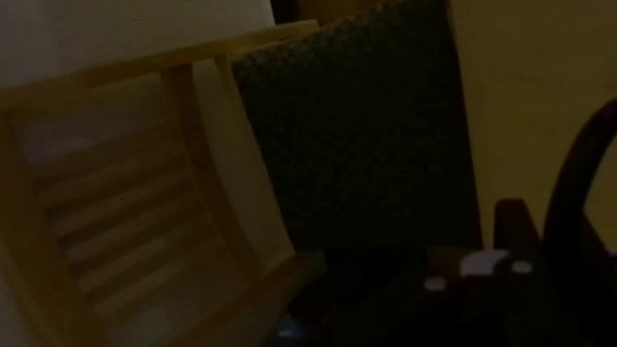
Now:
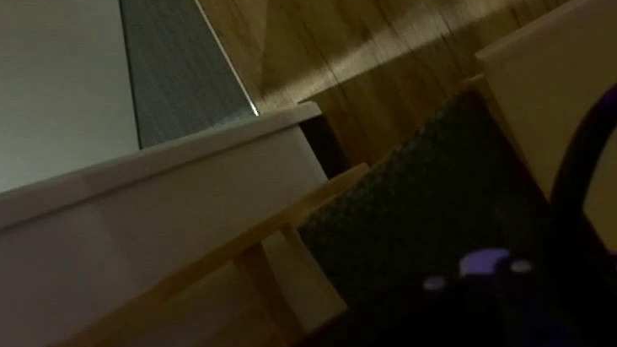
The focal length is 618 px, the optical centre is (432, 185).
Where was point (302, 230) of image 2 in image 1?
[235, 65]
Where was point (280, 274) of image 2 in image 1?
[202, 101]
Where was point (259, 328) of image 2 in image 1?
[169, 145]
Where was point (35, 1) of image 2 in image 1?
out of view
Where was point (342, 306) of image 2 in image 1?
[255, 149]
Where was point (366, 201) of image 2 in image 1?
[305, 58]
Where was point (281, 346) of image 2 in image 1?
[186, 167]
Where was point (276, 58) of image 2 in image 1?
out of view
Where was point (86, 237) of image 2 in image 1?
[14, 1]
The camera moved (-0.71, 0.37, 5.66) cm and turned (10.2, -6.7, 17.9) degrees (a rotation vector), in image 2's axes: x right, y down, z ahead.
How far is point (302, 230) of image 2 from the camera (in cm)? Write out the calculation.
In image 1: (235, 65)
Lens distortion: small
Corrected for the turn = (235, 65) rotated by (-10.2, 6.7, -17.9) degrees = (303, 229)
Shift in x = 303 - 302 = 1 px, too small to triangulate
Estimated depth ~ 111.4 cm
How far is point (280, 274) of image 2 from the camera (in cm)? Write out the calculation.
In image 1: (202, 101)
Lens distortion: small
Corrected for the turn = (202, 101) rotated by (-10.2, 6.7, -17.9) degrees = (283, 272)
Shift in x = 283 - 280 = 3 px, too small to triangulate
Estimated depth ~ 109.9 cm
